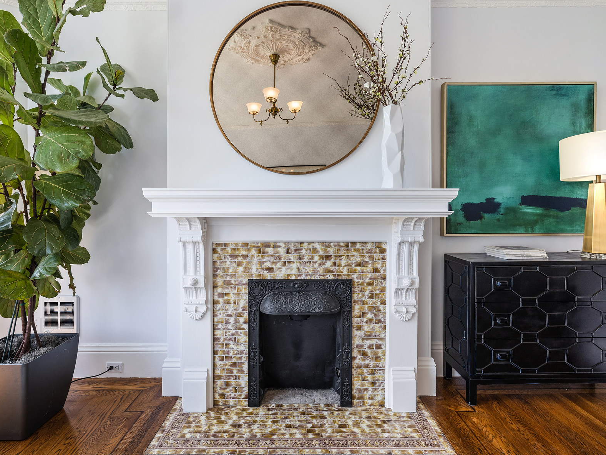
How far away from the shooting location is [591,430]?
6.17 ft

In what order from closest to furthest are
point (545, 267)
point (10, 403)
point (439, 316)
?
1. point (10, 403)
2. point (545, 267)
3. point (439, 316)

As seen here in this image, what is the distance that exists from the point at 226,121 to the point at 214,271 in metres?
0.89

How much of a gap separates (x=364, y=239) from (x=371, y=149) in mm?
540

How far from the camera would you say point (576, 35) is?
2.42 meters

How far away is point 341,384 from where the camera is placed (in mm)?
2087

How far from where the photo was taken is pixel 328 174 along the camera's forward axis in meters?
2.12

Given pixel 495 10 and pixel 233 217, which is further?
pixel 495 10

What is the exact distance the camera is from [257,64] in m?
2.07

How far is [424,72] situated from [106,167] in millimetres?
2170

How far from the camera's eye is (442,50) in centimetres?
241

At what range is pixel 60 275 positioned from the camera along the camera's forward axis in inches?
76.3

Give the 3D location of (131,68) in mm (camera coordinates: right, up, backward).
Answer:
(-1173, 1090, -2382)

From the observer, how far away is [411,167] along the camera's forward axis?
2164 mm

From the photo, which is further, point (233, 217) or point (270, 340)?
point (270, 340)

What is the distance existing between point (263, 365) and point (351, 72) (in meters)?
1.86

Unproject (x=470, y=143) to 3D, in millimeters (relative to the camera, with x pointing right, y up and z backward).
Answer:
(1136, 575, -2412)

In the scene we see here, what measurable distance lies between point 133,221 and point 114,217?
0.44 ft

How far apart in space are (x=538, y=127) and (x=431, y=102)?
0.74 m

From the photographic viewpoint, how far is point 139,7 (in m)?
2.34

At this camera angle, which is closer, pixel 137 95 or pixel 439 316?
pixel 137 95

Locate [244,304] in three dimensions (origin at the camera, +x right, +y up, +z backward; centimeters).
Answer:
(-35, -45, -211)

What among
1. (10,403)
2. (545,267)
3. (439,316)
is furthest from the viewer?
(439,316)
